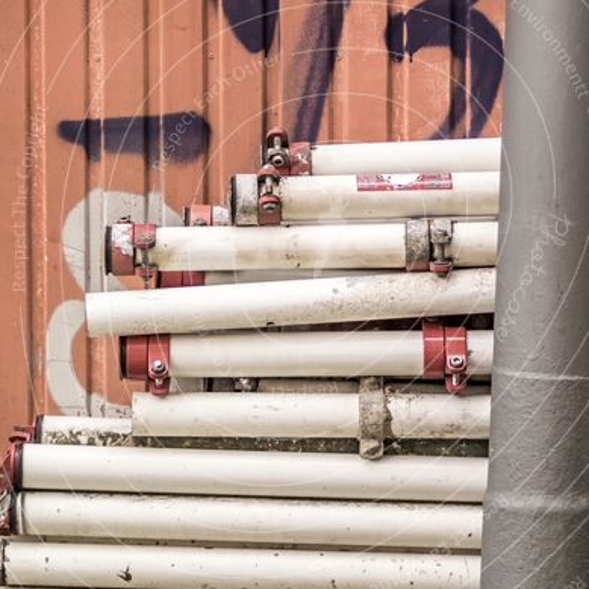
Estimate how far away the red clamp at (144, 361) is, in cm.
408.6
